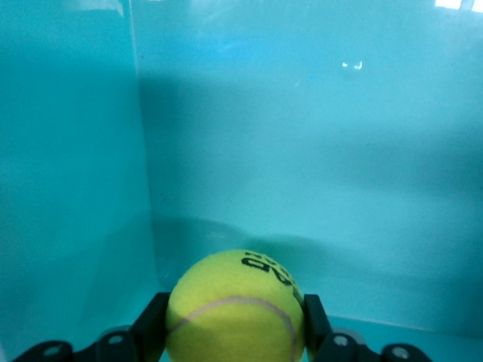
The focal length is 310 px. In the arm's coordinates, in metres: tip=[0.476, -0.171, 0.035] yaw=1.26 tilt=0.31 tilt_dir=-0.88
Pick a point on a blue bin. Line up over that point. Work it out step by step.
Blue bin: pixel (332, 137)
Spot straight below the gripper: (252, 265)
Gap right in the picture ≈ 0.044 m
Gap up in the picture ≈ 0.083 m
Picture right, in the arm's axes = (cos(yaw), sin(yaw)) = (cos(1.26), sin(1.26)) = (0.306, 0.952)
Picture up, in the arm's axes = (-sin(yaw), cos(yaw)) = (-0.952, 0.306)
Move = gap right × picture right + gap up × picture up = 0.044 × (0.306, 0.952) + 0.083 × (-0.952, 0.306) = (-0.066, 0.067) m
New position = tip + move = (0.476, -0.171) + (-0.066, 0.067) = (0.410, -0.104) m
Length of the move = √((-0.066)² + 0.067²) = 0.094 m
Already lined up (within 0.02 m)? 0.094 ≥ 0.02, so no
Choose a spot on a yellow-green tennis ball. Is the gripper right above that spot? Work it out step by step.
Yellow-green tennis ball: pixel (235, 322)
Spot straight below the gripper: (252, 265)
Gap right in the picture ≈ 0.008 m (as if seen from straight overhead; perspective puts the point's pixel left of the landing spot)
Gap up in the picture ≈ 0.026 m (as if seen from straight overhead; perspective puts the point's pixel below the landing spot)
Picture right, in the arm's axes = (cos(yaw), sin(yaw)) = (cos(1.26), sin(1.26)) = (0.306, 0.952)
Picture up, in the arm's axes = (-sin(yaw), cos(yaw)) = (-0.952, 0.306)
Move = gap right × picture right + gap up × picture up = 0.008 × (0.306, 0.952) + 0.026 × (-0.952, 0.306) = (-0.022, 0.016) m
New position = tip + move = (0.476, -0.171) + (-0.022, 0.016) = (0.454, -0.155) m
Length of the move = √((-0.022)² + 0.016²) = 0.027 m
Lined up (within 0.02 m)? 0.027 ≥ 0.02, so no
